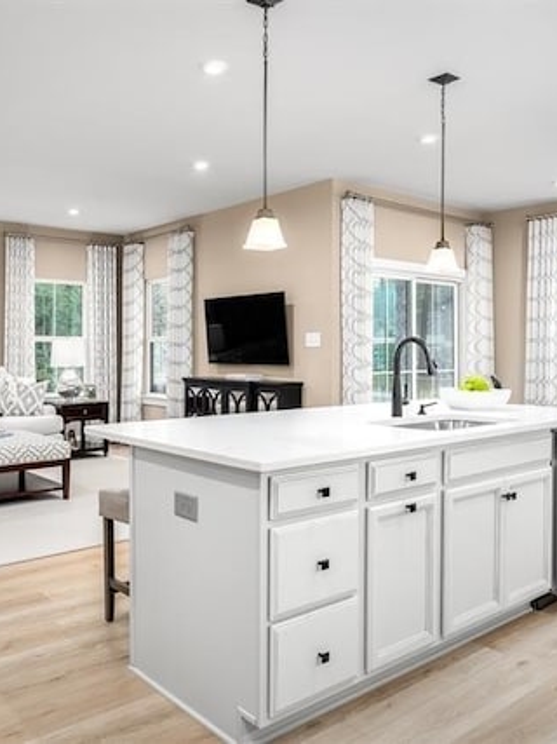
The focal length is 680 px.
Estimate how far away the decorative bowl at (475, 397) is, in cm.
345.3
